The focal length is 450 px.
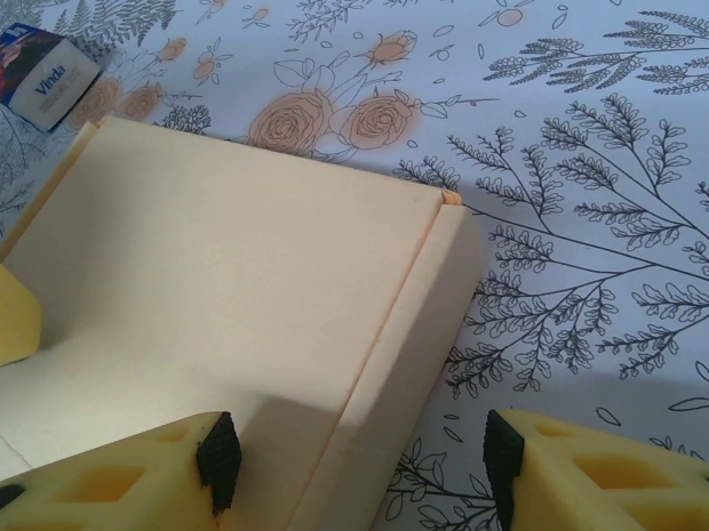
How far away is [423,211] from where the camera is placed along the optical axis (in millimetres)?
105

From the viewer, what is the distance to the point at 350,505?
98 millimetres

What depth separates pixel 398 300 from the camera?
0.099 m

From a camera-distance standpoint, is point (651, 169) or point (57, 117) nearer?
point (651, 169)

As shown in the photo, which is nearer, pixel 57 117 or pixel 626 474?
pixel 626 474

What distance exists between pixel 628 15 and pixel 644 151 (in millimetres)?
57

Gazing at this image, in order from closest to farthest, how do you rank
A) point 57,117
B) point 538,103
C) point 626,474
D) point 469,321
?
point 626,474 < point 469,321 < point 538,103 < point 57,117

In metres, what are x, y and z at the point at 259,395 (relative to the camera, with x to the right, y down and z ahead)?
(-0.021, 0.029, 0.100)

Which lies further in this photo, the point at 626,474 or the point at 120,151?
the point at 120,151

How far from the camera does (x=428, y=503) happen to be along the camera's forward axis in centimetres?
11.3

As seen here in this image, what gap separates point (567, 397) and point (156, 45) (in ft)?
0.920

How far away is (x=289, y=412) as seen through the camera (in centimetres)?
9.6

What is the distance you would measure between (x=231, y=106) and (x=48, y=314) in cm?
12.3

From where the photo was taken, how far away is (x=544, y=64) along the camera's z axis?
155mm

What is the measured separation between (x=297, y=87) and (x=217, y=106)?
0.143 ft

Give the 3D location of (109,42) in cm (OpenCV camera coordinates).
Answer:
(-15.9, -14.4, 28.5)

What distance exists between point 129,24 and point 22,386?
0.837ft

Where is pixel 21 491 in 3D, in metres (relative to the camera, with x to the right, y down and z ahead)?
(-0.047, 0.032, 0.062)

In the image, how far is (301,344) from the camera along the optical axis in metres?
0.101

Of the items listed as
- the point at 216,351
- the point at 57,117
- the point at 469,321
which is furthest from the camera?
the point at 57,117

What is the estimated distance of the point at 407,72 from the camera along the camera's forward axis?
0.178m

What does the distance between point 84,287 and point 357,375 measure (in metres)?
0.091

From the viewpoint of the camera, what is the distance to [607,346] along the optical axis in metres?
0.113
